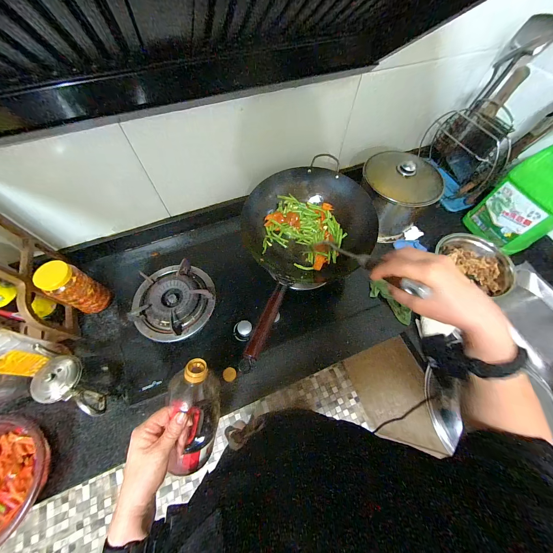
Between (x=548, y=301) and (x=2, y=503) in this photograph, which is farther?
(x=548, y=301)

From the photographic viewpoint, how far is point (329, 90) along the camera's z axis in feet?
2.085

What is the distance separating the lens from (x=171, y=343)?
2.044 ft

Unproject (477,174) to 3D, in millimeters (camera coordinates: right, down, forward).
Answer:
(666, -339, 782)

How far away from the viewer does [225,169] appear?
714 mm

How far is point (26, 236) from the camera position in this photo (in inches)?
23.17

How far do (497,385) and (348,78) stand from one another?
0.725m

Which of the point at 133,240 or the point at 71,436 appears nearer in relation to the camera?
the point at 71,436

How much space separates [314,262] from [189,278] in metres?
0.357

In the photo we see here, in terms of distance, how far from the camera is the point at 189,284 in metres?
0.661

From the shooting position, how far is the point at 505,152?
694mm

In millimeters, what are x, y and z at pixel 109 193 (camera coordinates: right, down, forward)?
(-582, -289, 819)

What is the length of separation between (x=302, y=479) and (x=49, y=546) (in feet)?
4.418

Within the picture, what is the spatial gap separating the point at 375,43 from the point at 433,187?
1.261 ft

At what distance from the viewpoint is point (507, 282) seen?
0.692m

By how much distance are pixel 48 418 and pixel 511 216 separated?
1.301m

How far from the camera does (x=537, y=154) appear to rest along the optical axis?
627mm

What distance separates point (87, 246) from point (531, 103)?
4.399 ft

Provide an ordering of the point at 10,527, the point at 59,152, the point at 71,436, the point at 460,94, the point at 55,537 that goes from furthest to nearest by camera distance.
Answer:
the point at 55,537 → the point at 460,94 → the point at 59,152 → the point at 71,436 → the point at 10,527

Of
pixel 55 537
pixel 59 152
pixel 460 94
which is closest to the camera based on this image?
pixel 59 152

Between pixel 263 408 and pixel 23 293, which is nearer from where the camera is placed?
pixel 23 293

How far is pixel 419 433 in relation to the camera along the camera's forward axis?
799 mm

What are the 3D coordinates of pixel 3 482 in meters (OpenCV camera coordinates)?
(-0.538, 0.407, 0.464)
